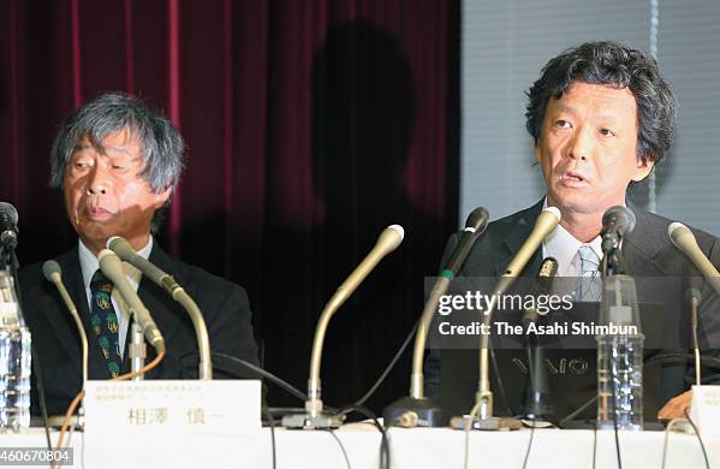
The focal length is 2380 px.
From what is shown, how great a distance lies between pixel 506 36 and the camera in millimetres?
7937

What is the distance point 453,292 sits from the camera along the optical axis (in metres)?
5.64

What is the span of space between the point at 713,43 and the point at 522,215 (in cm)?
158

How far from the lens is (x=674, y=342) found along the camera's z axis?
16.4 feet

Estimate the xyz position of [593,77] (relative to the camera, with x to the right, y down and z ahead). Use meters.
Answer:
(0.60, -0.40, 6.09)

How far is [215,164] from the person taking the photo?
7632 mm

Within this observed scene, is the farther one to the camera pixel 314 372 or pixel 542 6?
pixel 542 6

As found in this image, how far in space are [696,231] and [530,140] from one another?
1961 mm

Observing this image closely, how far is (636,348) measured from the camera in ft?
13.6

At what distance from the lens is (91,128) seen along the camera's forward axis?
6.45 m

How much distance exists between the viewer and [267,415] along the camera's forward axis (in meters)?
3.89

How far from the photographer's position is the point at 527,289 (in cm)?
513

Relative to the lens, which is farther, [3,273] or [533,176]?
[533,176]

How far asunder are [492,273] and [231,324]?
706 mm

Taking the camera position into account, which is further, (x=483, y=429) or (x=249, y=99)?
(x=249, y=99)

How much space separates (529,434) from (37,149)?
4102 mm

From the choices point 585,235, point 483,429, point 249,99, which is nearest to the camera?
point 483,429

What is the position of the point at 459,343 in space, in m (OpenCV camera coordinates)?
(0.20, 0.21, 4.70)

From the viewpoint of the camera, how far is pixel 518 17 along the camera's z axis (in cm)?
795

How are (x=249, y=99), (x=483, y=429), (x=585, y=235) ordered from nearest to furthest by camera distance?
(x=483, y=429) < (x=585, y=235) < (x=249, y=99)

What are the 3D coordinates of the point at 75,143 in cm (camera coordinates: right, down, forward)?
(-78, -25, 648)

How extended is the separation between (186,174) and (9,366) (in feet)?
11.1

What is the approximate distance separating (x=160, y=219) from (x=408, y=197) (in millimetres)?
1195
